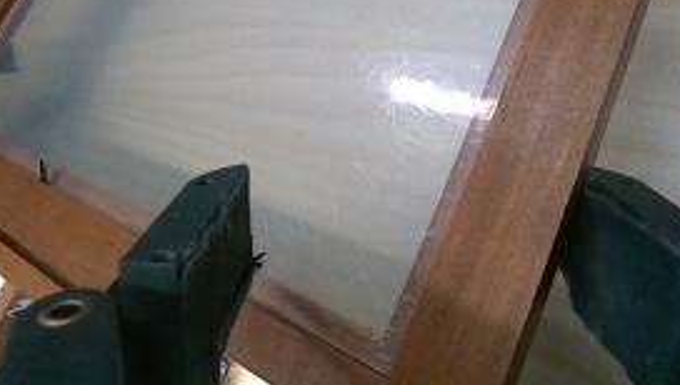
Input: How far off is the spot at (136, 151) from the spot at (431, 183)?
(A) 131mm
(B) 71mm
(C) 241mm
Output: A
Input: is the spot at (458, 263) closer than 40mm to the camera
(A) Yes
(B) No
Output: B
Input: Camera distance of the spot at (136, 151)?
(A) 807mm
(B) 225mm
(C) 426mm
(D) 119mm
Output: B
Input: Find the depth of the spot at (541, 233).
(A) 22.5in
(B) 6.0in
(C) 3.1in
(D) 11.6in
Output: C
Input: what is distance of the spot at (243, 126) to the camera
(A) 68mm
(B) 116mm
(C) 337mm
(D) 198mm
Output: D
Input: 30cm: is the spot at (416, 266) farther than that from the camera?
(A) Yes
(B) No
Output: B
